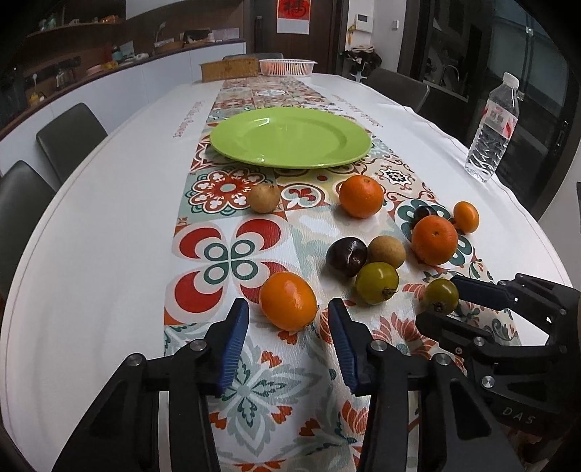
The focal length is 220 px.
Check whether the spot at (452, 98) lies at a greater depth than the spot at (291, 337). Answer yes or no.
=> yes
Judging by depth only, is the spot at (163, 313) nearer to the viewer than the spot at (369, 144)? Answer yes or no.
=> yes
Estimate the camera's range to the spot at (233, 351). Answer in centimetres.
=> 8.5 cm, roughly.
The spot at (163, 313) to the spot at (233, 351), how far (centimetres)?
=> Looks like 7.8 cm.
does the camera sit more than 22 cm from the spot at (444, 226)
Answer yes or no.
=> no
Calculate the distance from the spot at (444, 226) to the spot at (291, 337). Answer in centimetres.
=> I get 14.1 cm.
